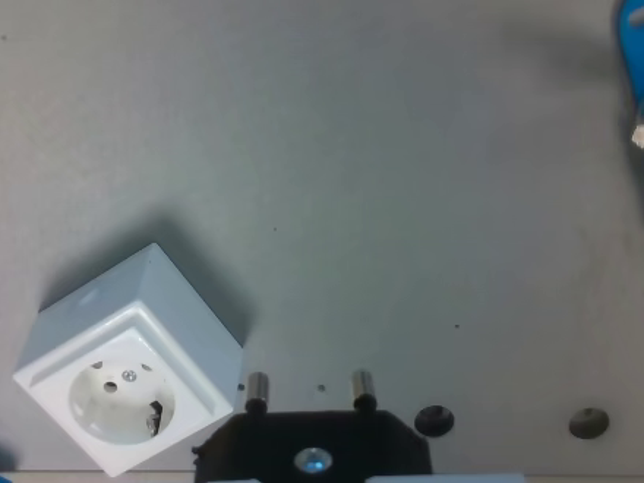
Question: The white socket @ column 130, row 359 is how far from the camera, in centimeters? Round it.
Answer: Depth: 33 centimeters.

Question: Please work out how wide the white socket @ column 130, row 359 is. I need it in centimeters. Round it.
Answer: The white socket @ column 130, row 359: about 7 centimeters.

